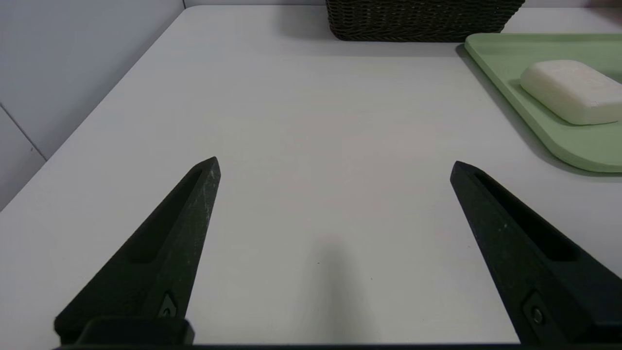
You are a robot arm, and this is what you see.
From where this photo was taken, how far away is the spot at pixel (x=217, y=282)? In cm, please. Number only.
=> 18.5
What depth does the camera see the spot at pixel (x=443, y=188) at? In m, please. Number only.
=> 0.239
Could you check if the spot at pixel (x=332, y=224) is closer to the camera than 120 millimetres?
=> No.
